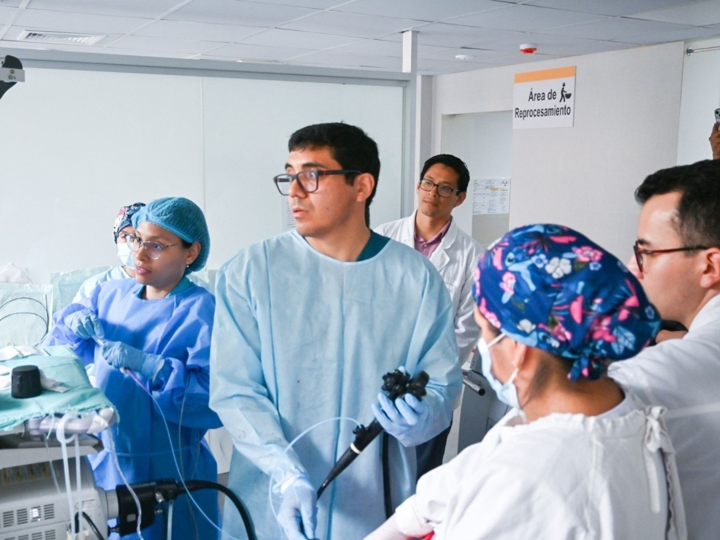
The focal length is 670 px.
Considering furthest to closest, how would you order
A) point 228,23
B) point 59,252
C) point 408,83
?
point 228,23 → point 408,83 → point 59,252

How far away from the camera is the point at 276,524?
1450mm

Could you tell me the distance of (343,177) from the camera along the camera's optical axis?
1515 millimetres

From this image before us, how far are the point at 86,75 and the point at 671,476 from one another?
2157mm

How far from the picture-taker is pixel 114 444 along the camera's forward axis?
5.43 ft

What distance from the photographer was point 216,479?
6.18 ft

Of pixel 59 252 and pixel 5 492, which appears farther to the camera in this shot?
pixel 59 252

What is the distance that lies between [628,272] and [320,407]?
0.80 m

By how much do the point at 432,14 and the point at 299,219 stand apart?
9.15ft

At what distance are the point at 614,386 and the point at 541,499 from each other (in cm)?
20

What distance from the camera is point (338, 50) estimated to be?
5.33 meters

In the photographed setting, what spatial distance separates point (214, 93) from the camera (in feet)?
8.28

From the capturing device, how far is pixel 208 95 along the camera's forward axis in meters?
2.51

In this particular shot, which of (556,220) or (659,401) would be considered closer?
(659,401)

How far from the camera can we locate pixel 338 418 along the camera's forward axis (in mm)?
1420

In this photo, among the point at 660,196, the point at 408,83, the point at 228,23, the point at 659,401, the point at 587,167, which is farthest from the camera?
the point at 587,167

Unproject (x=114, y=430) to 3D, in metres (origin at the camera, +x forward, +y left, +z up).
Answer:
(1.71, 0.63, -0.42)

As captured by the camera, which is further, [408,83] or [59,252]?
[408,83]

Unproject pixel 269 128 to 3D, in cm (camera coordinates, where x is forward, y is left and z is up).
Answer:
(265, 36, 56)

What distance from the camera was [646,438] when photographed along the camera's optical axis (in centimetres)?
83

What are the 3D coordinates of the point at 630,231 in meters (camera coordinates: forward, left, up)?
(5.15, -2.07, 0.30)

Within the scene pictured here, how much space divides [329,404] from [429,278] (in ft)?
1.20

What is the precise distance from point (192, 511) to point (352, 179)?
96 cm
